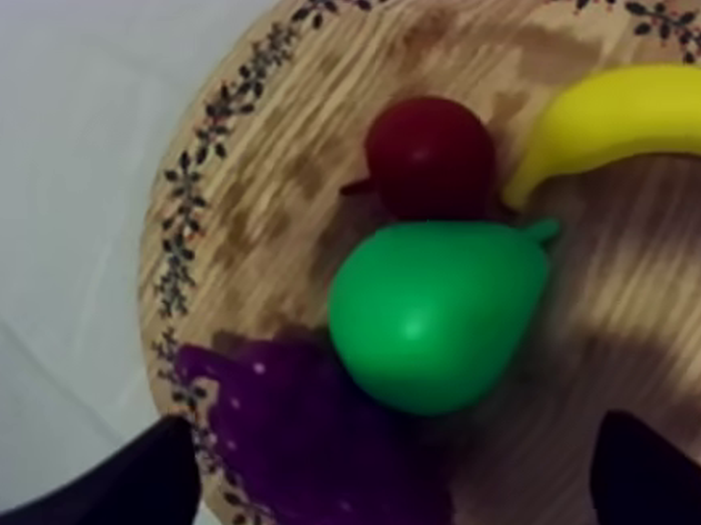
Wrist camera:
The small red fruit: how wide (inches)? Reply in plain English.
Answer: It's about 1.9in across.
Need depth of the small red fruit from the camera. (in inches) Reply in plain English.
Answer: I'd say 8.4in.
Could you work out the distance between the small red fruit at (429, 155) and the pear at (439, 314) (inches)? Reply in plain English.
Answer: About 2.2in, straight-line.
